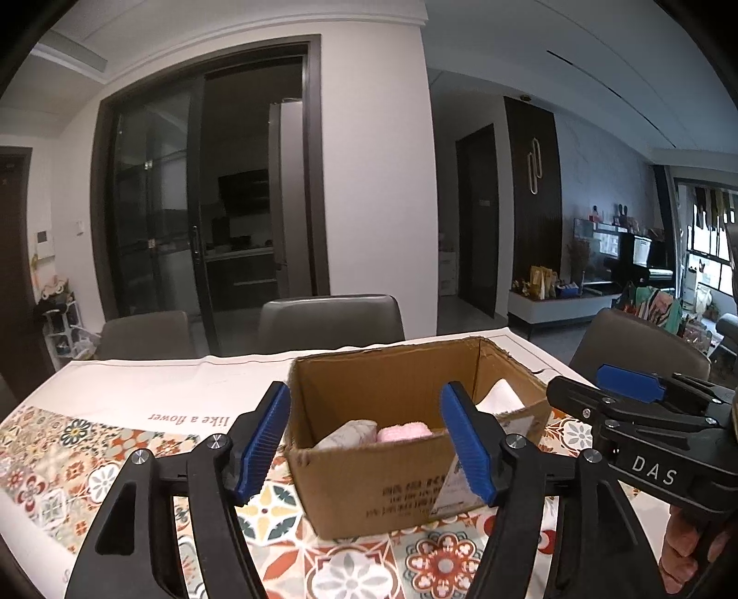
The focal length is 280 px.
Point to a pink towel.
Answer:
(404, 433)

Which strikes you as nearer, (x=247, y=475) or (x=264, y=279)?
(x=247, y=475)

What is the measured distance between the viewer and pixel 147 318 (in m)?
0.64

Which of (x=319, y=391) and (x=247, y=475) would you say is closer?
(x=247, y=475)

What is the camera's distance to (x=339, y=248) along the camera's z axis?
138.7 cm

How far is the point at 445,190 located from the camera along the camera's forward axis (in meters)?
3.38

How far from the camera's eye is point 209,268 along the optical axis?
9.967ft

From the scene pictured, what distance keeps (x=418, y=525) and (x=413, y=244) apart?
1.34 meters

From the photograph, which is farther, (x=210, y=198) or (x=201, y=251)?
(x=210, y=198)

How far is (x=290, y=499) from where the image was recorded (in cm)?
27.1

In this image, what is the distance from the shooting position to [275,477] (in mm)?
304

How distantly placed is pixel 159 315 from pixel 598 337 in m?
1.12

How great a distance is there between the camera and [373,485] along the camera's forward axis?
19.0 centimetres

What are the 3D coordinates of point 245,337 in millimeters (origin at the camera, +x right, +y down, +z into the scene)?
(-1077, 219, 2372)

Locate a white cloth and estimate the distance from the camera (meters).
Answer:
(501,396), 0.270 meters

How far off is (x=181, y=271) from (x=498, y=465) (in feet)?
5.80

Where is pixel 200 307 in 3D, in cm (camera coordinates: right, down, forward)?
(-95.8, -3.7, 144.8)

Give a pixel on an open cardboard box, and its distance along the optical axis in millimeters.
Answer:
(392, 489), 195 millimeters

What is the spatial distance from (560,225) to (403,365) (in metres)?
2.89

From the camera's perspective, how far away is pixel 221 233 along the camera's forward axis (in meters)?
3.20

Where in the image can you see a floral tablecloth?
(92, 456)
